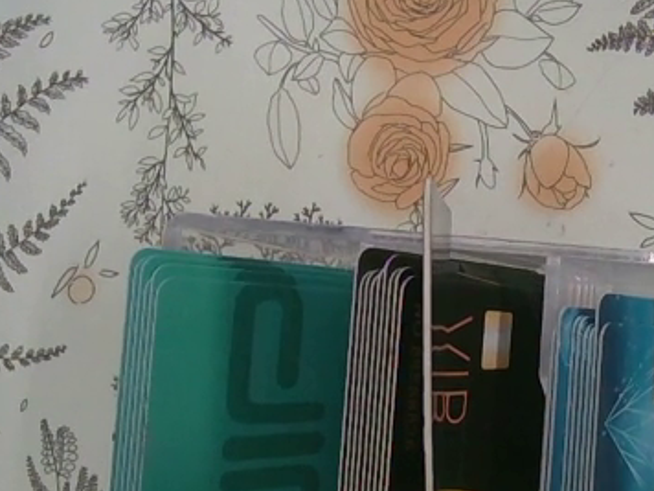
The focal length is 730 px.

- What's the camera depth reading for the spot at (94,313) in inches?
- 7.7 in.
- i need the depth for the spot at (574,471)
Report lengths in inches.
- 4.8 in.
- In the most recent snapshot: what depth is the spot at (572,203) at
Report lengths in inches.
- 6.9 in.
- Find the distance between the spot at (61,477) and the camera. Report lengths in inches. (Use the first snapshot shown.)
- 7.7 in.
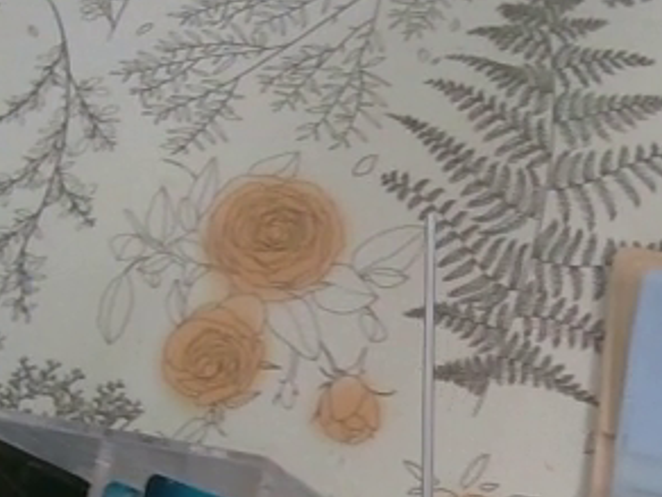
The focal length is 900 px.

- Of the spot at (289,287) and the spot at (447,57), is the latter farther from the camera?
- Yep.
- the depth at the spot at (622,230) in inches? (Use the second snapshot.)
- 10.6 in.
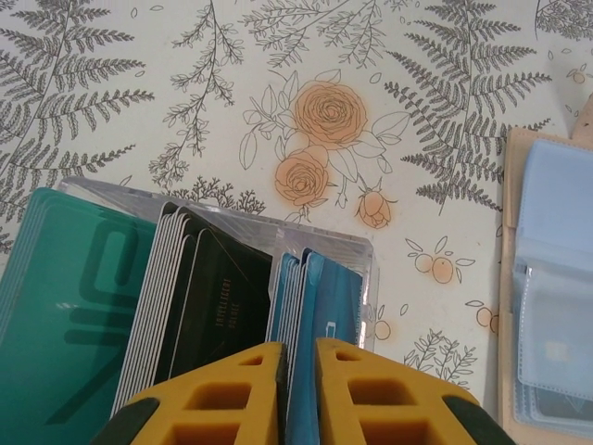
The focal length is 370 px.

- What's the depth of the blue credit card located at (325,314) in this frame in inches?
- 5.1 in.
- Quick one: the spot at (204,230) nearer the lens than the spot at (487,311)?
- Yep.
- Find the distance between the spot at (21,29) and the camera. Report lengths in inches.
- 7.4 in.
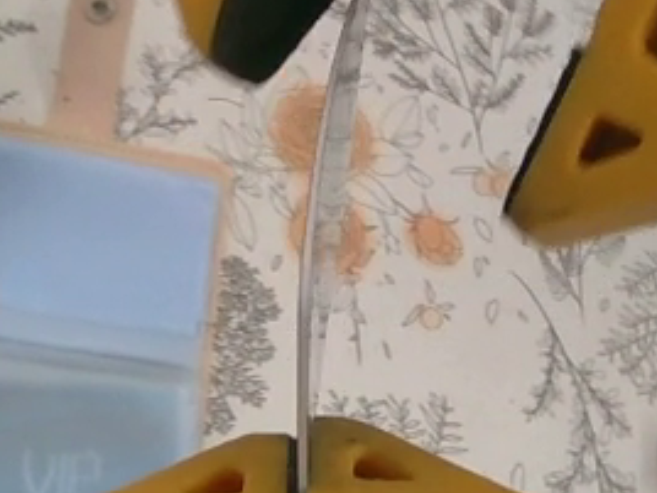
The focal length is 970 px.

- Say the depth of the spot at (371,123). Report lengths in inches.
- 14.1 in.
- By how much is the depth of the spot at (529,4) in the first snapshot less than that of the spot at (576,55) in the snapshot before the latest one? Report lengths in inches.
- 1.7 in.
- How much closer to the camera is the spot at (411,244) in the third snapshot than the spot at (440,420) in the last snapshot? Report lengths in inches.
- 5.3 in.
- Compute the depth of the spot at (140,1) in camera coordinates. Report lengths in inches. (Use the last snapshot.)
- 13.8 in.
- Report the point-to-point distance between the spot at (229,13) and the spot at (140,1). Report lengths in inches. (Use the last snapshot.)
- 10.1 in.
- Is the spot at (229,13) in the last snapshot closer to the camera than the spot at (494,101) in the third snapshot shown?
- Yep.
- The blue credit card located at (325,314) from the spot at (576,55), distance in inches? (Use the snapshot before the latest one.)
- 9.3 in.
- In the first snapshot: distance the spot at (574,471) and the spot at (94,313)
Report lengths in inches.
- 5.1 in.
